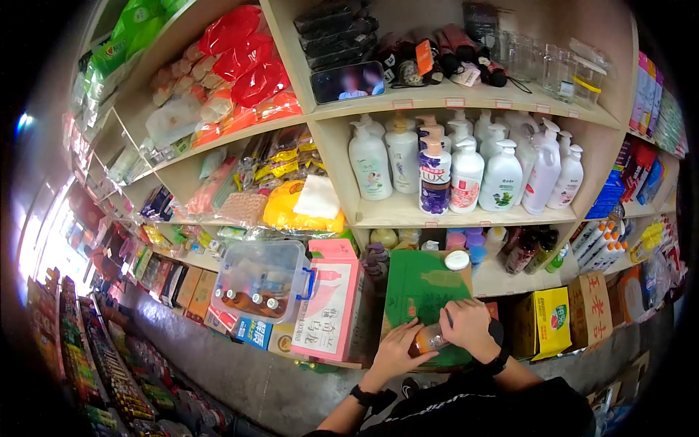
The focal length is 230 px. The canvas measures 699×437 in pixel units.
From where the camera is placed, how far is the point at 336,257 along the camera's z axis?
68.0 cm

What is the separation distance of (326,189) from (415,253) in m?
0.349

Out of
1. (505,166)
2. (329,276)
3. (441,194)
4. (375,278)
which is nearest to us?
(505,166)

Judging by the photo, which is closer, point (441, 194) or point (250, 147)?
point (441, 194)

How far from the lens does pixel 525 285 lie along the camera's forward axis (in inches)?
29.75

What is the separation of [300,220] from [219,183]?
48.8cm

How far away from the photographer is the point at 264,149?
0.821m

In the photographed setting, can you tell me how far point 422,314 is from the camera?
48.4cm

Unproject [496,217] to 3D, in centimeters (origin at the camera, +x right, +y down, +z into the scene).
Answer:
(43.8, 2.3, 58.9)

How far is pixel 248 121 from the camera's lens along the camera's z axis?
18.81 inches

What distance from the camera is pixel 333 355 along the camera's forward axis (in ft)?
1.644

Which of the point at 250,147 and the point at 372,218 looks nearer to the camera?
the point at 372,218

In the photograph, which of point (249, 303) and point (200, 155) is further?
point (200, 155)

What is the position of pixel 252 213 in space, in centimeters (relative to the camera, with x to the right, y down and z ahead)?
(-38.2, 1.4, 79.3)

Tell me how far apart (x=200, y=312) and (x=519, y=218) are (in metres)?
1.684

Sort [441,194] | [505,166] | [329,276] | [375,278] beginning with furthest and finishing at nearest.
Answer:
[375,278]
[329,276]
[441,194]
[505,166]

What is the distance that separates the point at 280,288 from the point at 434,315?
67.7 cm

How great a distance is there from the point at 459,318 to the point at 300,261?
49.4 cm

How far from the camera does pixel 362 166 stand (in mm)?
639

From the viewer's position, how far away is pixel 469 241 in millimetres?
739

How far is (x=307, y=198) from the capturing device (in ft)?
2.365

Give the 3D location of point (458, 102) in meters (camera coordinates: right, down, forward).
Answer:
(0.191, -0.196, 0.343)

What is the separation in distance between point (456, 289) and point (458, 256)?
0.274 ft
